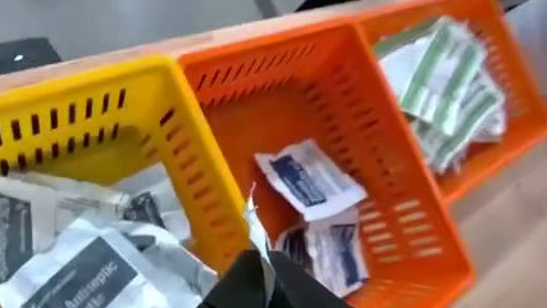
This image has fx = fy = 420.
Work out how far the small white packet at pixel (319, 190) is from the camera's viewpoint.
From the viewpoint of this photo, the small white packet at pixel (319, 190) is 23.1 centimeters away.

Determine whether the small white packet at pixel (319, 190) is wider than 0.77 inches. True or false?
True.

